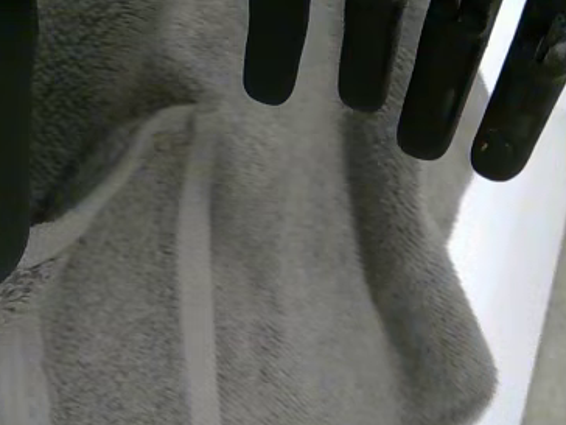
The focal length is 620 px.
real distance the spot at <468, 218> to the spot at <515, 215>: 119 millimetres
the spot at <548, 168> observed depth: 696 millimetres
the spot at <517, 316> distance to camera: 607 millimetres
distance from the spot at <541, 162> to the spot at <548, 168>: 20 millimetres
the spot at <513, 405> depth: 592 millimetres
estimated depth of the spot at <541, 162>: 682 millimetres
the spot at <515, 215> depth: 609 millimetres
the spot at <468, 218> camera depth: 516 millimetres
